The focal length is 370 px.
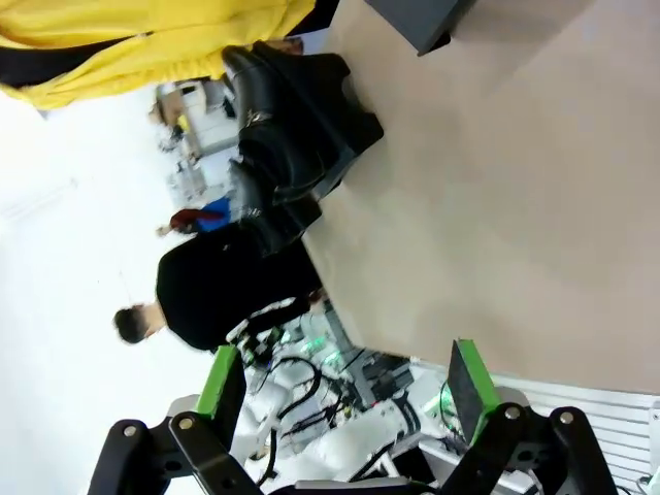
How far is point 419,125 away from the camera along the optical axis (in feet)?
1.452

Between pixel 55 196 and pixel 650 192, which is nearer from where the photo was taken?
pixel 650 192

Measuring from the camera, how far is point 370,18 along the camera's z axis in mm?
421

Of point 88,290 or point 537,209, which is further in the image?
point 88,290

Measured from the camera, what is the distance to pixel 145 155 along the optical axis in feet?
13.807

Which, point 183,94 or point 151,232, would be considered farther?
point 151,232

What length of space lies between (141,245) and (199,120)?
1.695 metres

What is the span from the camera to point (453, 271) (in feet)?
1.658

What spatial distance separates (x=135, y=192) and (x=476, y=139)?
4654 millimetres

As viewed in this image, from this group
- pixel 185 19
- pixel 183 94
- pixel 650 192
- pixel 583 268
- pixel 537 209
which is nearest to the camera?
pixel 650 192

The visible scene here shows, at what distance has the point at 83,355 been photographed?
12.643 ft

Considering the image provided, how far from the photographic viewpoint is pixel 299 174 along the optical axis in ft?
1.765

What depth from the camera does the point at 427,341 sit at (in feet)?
2.177

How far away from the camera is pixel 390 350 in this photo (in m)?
0.858

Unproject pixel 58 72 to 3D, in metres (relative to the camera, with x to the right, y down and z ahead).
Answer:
(-0.448, -0.299, 0.447)

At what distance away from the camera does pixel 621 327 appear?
26.9 cm

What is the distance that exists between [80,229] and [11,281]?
1.191 metres

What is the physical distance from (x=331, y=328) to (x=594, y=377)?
180.6 cm

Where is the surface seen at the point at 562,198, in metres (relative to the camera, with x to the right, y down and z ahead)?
(0.210, -0.051, 0.292)

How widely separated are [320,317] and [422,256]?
1630mm

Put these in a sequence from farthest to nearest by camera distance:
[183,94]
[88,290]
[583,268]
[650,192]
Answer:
[88,290] > [183,94] > [583,268] > [650,192]

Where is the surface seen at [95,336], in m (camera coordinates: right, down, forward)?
(-2.916, 1.017, 3.941)

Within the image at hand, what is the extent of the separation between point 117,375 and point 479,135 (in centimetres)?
492.4
